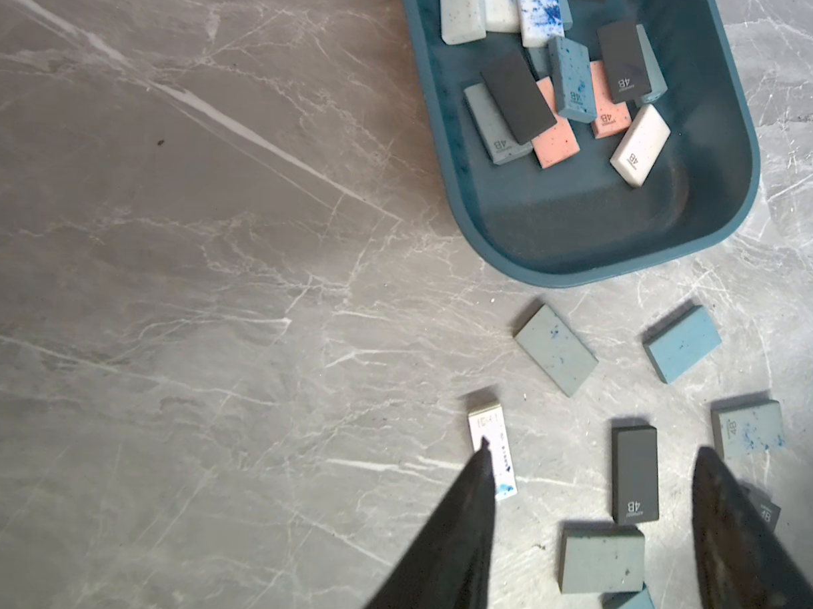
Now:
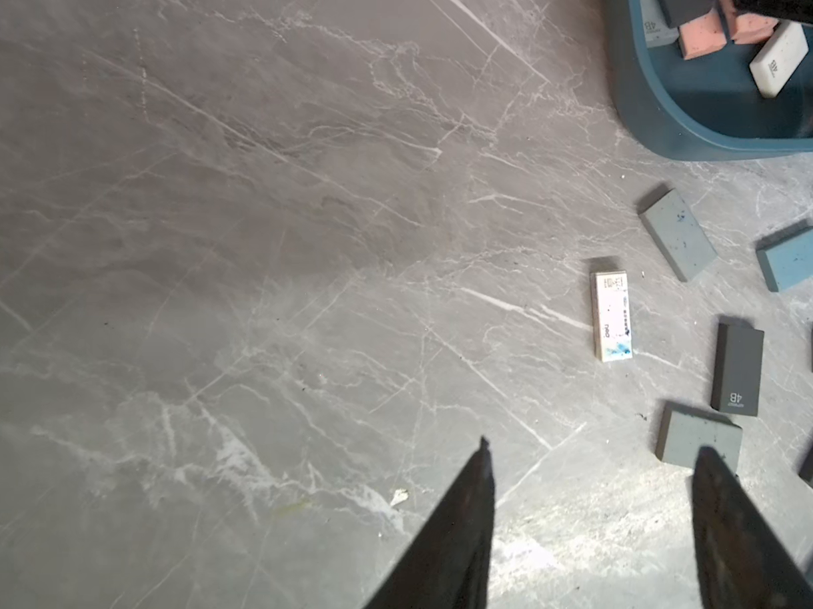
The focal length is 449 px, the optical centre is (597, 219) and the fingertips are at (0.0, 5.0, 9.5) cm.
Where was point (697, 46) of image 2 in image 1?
[552, 157]
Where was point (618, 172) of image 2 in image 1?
[487, 297]
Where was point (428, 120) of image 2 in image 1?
[272, 291]
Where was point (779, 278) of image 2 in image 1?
[665, 371]
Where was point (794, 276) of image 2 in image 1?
[682, 364]
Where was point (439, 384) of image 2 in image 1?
[311, 568]
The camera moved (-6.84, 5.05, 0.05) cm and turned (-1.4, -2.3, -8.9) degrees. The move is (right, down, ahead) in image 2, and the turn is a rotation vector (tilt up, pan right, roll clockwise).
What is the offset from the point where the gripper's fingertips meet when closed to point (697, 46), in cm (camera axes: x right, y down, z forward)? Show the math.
Same point in image 1: (552, 157)
Lens distortion: small
Without the rotation = (552, 157) rotated by (1.4, 2.3, 8.9) degrees = (581, 141)
Disparity in x = 581 - 697 = -116 px
Pixels from centre = 581 - 597 = -16 px
Depth = (focal length * move right - pixels from centre * move ahead) / disparity = (449 * (-6.84) - (-16) * 0.05) / (-116) = (-3071.16 - (-0.8)) / (-116) = -3070.36 / (-116) = 26.5 cm
Right of the camera: about 5.9 cm
Down from the camera: about -9.6 cm
From the fingertips = (right, down, depth) - fingertips = (5.9, -9.6, 26.5) - (0.0, 5.0, 9.5) = (5.9, -14.6, 17.0) cm
Between the fingers? no
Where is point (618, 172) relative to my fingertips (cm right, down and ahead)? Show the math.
Same point in image 1: (487, 297)
Lens distortion: small
Without the rotation = (487, 297) rotated by (1.4, 2.3, 8.9) degrees = (496, 269)
Disparity in x = 496 - 618 = -122 px
Pixels from centre = 496 - 597 = -101 px
Depth = (focal length * move right - pixels from centre * move ahead) / disparity = (449 * (-6.84) - (-101) * 0.05) / (-122) = (-3071.16 - (-5.05)) / (-122) = -3066.11 / (-122) = 25.1 cm
Right of the camera = (x - centre x) * depth / focal length = (618 - 597) * 25.1 / 449 = 1.2 cm
Down from the camera = (y - centre y) * depth / focal length = (172 - 219) * 25.1 / 449 = -2.6 cm
From the fingertips = (right, down, depth) - fingertips = (1.2, -2.6, 25.1) - (0.0, 5.0, 9.5) = (1.2, -7.6, 15.6) cm
Between the fingers? no
